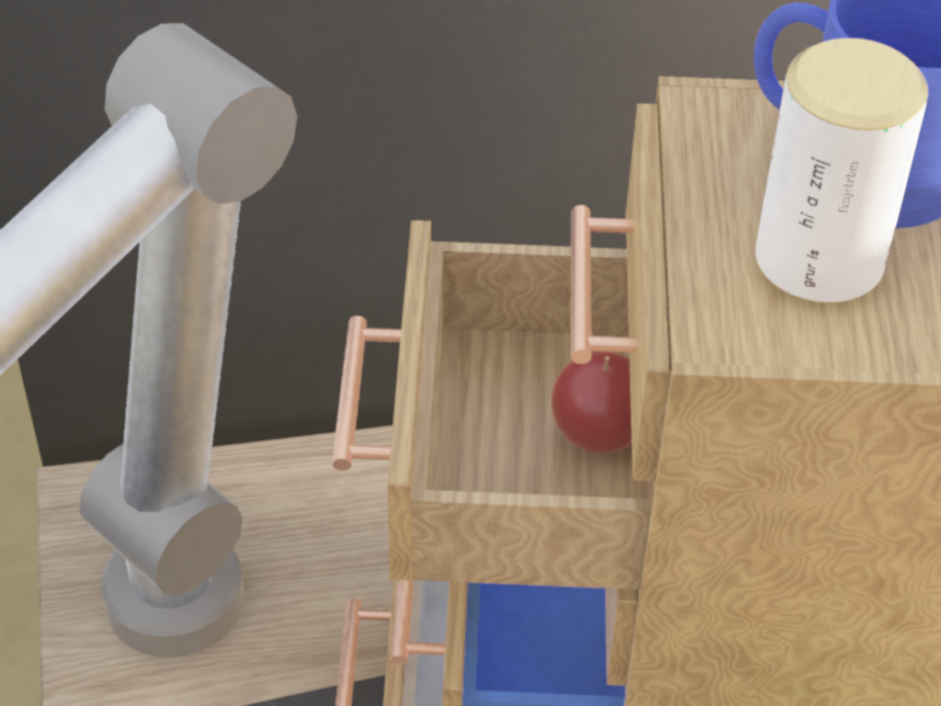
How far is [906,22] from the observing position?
0.987 metres

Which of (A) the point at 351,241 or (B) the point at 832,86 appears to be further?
(A) the point at 351,241

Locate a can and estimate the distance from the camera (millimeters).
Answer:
[839,168], 872 millimeters

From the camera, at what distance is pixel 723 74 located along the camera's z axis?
1.449m

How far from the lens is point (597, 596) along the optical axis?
1289mm

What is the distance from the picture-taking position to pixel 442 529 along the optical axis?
1.024m

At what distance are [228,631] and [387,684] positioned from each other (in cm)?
18.6

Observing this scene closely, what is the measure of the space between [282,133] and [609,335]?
244 millimetres

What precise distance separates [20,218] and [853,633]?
53.4 centimetres

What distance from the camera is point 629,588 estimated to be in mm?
1057

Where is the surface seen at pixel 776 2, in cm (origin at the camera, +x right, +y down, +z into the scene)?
(23.2, -26.5, 140.7)

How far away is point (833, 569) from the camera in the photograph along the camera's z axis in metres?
1.014

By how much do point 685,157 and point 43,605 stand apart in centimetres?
66.1

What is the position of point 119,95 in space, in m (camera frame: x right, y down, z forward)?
(-0.211, -0.155, 1.116)

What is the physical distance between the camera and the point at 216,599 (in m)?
1.372

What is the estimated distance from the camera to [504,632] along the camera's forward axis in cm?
126.7

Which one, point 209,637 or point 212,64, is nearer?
point 212,64
